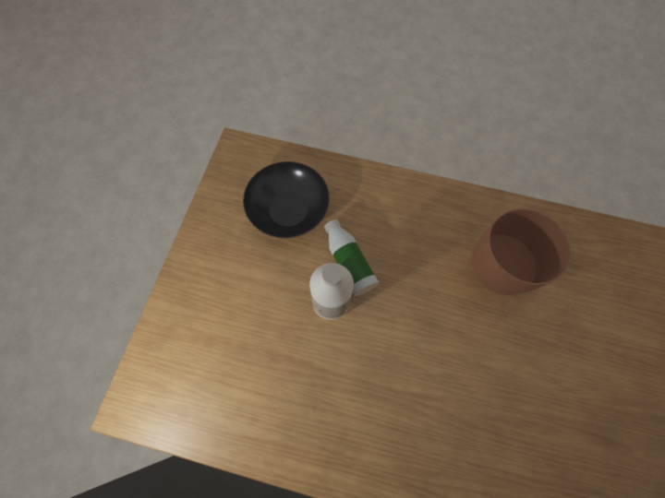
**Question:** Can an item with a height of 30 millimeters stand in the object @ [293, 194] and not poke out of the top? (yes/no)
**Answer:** yes

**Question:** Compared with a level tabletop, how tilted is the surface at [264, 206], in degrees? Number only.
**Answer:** 32

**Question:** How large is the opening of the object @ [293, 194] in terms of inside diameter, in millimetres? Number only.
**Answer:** 163

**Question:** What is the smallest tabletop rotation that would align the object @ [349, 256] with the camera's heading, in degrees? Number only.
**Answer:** 29

